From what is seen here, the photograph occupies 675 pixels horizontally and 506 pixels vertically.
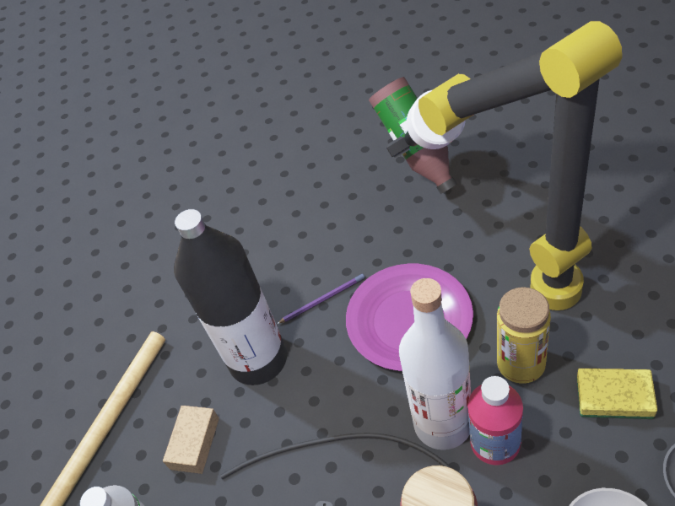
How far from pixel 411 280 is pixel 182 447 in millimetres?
399

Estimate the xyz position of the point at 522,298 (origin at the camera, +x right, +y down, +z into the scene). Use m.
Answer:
(0.223, 0.054, 0.895)

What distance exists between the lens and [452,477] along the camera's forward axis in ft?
2.545

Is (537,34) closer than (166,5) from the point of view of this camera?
Yes

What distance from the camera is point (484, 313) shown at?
1.055m

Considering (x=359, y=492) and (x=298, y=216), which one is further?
(x=298, y=216)

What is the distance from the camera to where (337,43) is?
1498 millimetres

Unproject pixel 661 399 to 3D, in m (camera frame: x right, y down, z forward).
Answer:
(0.408, 0.184, 0.936)

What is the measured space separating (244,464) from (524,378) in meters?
0.381

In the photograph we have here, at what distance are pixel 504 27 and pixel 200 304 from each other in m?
0.888

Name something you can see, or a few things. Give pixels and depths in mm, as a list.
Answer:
- bottle [435,371]: 792 mm

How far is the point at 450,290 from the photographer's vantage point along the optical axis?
42.25 inches

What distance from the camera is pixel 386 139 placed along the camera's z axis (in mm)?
1305

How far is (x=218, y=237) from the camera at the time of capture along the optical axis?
2.829ft

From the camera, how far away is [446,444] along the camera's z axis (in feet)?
3.053

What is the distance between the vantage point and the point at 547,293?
101.8cm

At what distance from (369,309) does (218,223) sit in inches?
12.84

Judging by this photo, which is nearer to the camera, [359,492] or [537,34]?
[359,492]
